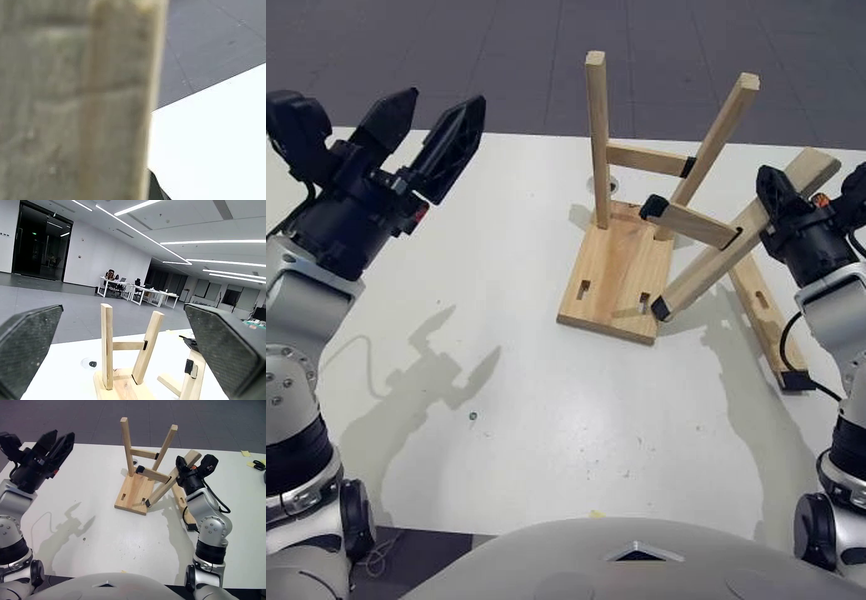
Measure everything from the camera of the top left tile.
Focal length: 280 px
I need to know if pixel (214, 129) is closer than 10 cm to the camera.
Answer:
no
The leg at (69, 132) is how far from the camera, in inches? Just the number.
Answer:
1.8
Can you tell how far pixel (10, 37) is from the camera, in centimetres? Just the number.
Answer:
4.2
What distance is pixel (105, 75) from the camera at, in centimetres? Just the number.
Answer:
4.7
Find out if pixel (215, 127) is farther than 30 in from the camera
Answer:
no
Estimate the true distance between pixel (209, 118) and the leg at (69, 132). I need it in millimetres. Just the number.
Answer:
344
